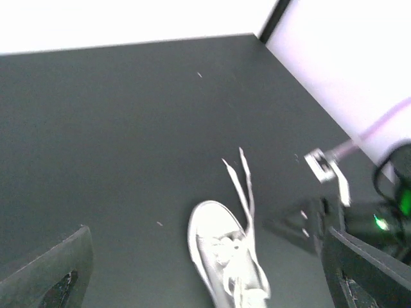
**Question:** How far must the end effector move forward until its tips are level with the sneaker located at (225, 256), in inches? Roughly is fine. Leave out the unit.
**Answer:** 7

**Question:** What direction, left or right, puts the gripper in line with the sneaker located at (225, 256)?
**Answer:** right

